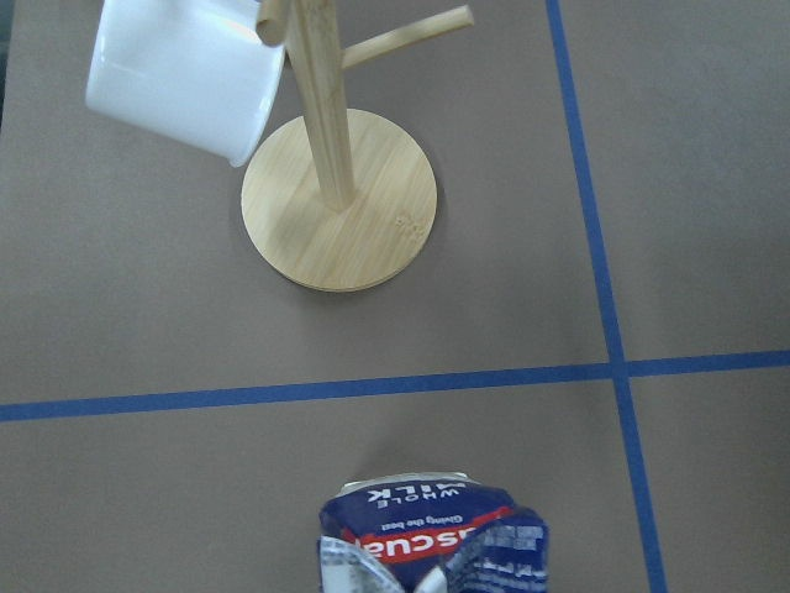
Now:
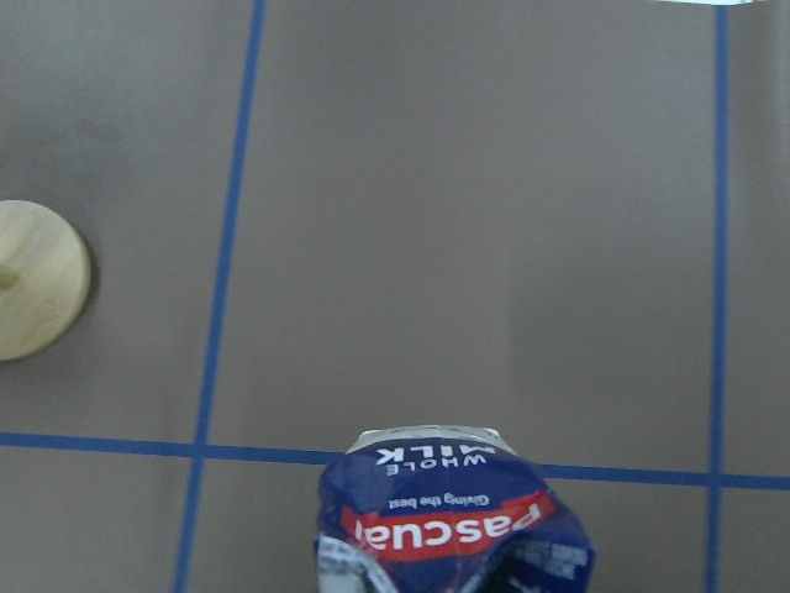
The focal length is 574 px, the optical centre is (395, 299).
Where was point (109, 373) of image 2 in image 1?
[484, 292]
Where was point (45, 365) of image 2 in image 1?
[404, 292]
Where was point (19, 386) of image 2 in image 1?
[377, 322]
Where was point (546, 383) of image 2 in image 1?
out of view
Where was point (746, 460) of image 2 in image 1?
out of view
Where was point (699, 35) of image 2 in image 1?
out of view
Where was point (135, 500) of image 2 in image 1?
[554, 442]
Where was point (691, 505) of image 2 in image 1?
out of view
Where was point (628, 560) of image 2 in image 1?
out of view
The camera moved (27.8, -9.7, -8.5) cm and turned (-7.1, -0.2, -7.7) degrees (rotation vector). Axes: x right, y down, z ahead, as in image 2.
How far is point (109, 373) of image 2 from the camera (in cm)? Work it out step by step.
Same point in image 1: (484, 292)
Lens distortion: small
Corrected for the turn = (484, 292) rotated by (7.1, 0.2, 7.7) degrees = (492, 233)
Shift in x = 492 − 109 = 383 px
Pixels from centre = 492 − 395 = 97 px
Depth = (focal length × move right − pixels from centre × move ahead) ÷ shift = (574 × 27.8 − 97 × (-8.5)) ÷ 383 = (15957.2 − (-824.5)) ÷ 383 = 16781.7 ÷ 383 = 43.8 cm
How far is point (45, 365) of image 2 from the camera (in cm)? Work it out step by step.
Same point in image 1: (404, 292)
Lens distortion: small
Corrected for the turn = (404, 292) rotated by (7.1, 0.2, 7.7) degrees = (412, 222)
Shift in x = 412 − 45 = 367 px
Pixels from centre = 412 − 395 = 17 px
Depth = (focal length × move right − pixels from centre × move ahead) ÷ shift = (574 × 27.8 − 17 × (-8.5)) ÷ 367 = (15957.2 − (-144.5)) ÷ 367 = 16101.7 ÷ 367 = 43.9 cm
